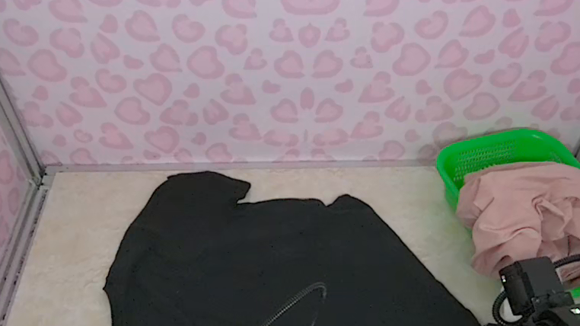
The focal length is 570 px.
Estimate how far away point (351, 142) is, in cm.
122.3
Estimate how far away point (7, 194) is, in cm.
118.3
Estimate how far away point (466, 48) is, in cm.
106.2
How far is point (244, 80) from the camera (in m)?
1.109
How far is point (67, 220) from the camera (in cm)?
115.3
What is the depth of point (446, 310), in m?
1.005
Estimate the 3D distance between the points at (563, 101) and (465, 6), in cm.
32.3
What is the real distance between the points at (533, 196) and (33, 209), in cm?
96.7
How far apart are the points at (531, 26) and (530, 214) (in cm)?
35.9
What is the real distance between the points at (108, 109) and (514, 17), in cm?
78.9
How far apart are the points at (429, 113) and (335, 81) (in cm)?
21.7
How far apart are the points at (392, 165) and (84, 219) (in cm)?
66.1
